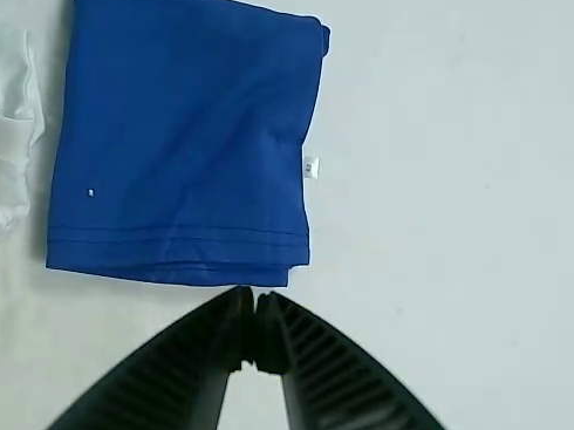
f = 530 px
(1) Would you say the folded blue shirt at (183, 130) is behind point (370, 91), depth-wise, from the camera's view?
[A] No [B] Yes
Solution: [A] No
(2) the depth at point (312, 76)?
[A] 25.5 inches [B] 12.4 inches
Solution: [B] 12.4 inches
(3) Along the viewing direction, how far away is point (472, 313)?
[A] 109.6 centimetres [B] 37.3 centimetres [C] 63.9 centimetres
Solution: [B] 37.3 centimetres
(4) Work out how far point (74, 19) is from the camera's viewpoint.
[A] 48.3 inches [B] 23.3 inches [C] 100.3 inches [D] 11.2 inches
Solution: [D] 11.2 inches
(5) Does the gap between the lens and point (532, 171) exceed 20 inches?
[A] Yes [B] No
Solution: [B] No
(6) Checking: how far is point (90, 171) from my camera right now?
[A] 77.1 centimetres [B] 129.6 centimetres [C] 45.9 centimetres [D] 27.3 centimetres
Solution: [D] 27.3 centimetres
